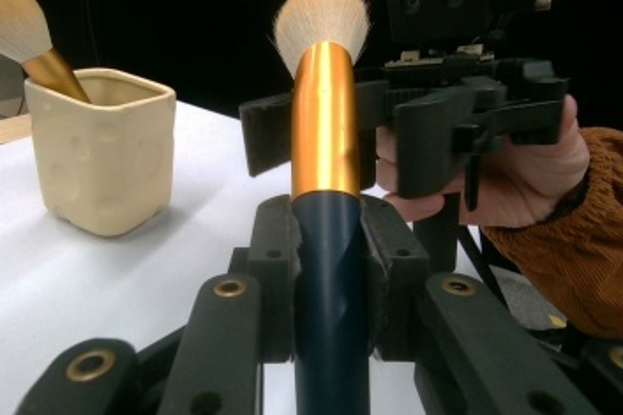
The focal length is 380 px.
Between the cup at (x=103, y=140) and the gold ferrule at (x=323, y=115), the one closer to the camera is the gold ferrule.
